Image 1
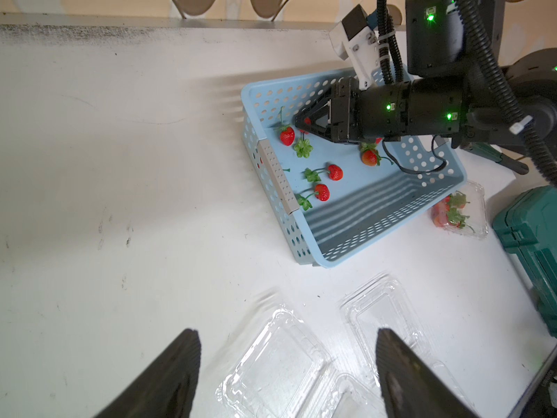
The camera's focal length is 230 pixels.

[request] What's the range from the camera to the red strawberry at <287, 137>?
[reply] 34.4 cm.
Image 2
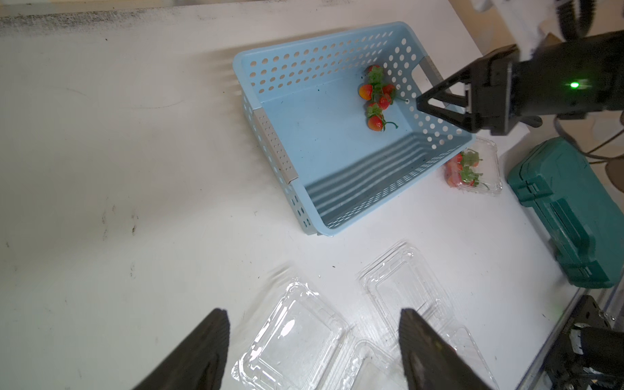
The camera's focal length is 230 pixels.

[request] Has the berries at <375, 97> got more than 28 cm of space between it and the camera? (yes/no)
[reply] Yes.
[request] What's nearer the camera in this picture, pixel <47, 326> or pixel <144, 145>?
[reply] Pixel <47, 326>.
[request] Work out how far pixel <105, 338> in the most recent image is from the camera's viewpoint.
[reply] 21.9 cm.
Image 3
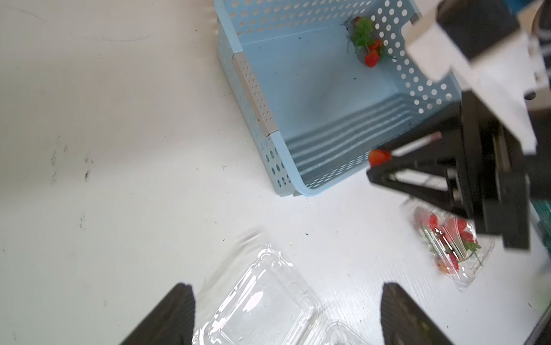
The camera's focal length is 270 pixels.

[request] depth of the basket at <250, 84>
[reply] 24.5 cm.
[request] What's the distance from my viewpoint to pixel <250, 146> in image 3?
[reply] 32.2 cm.
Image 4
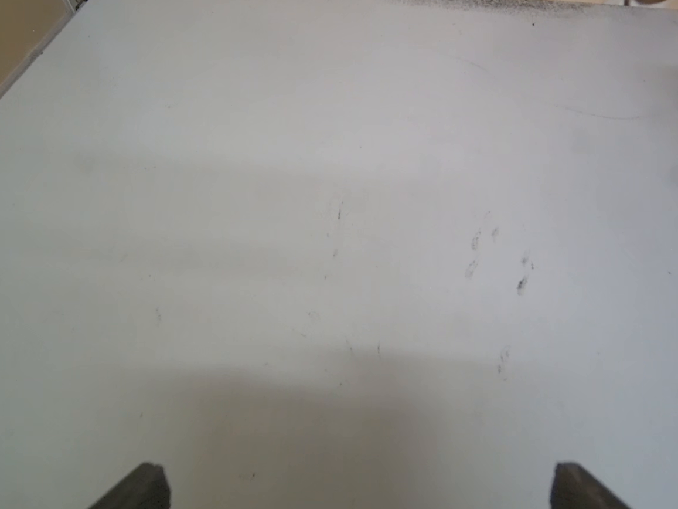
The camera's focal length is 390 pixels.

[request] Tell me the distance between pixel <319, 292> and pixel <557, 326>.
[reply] 10.9 cm.
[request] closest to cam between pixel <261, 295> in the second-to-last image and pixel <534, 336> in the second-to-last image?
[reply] Pixel <261, 295> in the second-to-last image.
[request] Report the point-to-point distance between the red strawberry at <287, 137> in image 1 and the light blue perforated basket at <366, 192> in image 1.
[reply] 15.5 cm.
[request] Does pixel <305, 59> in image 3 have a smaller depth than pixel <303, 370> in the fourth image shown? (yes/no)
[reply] No.
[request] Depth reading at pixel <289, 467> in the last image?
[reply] 14.5 cm.
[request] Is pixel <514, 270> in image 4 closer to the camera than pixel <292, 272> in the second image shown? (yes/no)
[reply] Yes.
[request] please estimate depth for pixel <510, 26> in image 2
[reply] 20.6 cm.
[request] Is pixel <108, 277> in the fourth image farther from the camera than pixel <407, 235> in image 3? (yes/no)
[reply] No.
